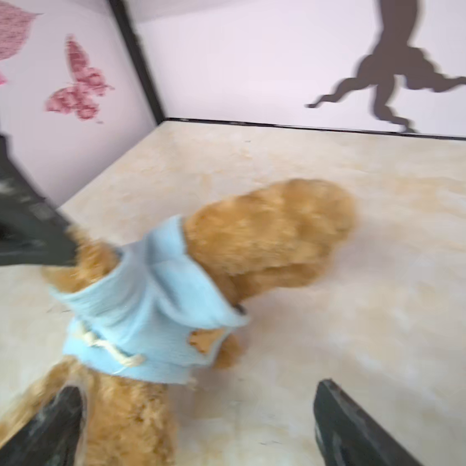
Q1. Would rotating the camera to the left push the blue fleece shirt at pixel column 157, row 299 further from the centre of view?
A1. No

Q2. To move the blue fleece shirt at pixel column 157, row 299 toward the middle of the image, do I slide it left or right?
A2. Right

